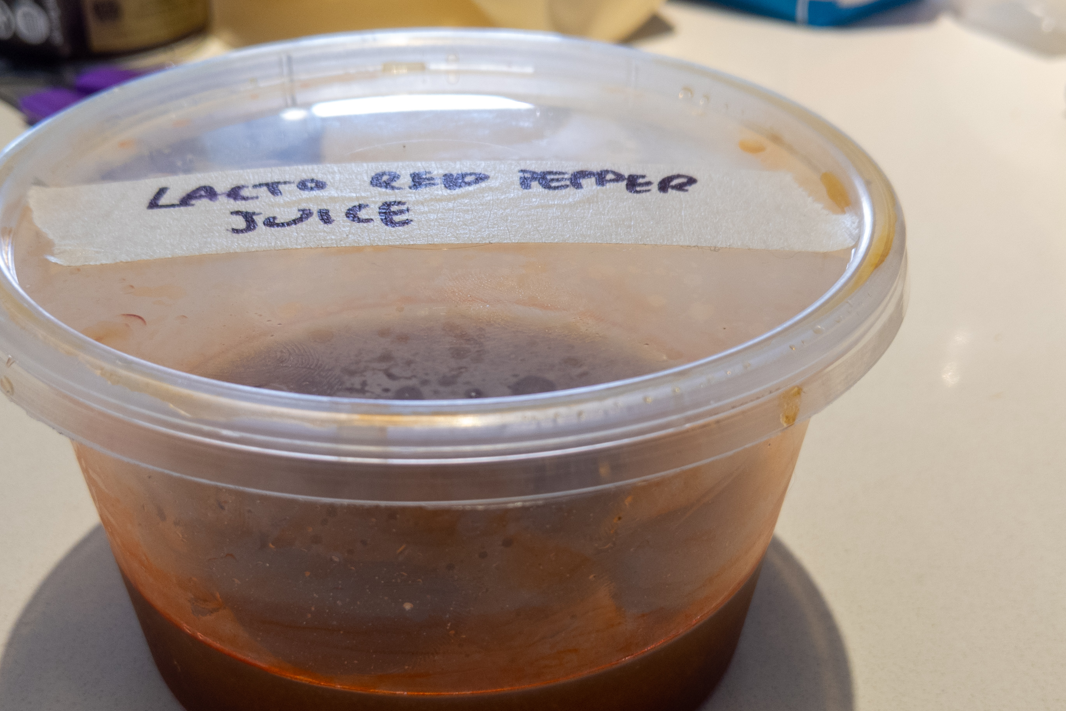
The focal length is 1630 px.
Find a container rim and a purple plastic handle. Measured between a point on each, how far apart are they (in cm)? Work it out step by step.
Container rim: at (417, 430), depth: about 17.1 cm
Purple plastic handle: at (73, 94), depth: about 34.9 cm
Difference across the image: about 10.4 cm
Depth difference = 34.9 - 17.1 = 17.8 cm
Distance = sqrt(difference across the image^2 + depth difference^2) = sqrt(10.4^2 + 17.8^2) = 20.6 cm
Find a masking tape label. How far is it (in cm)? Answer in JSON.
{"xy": [433, 209], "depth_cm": 22.6}
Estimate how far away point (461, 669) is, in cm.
18.8
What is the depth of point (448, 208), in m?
0.226
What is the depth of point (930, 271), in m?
0.313
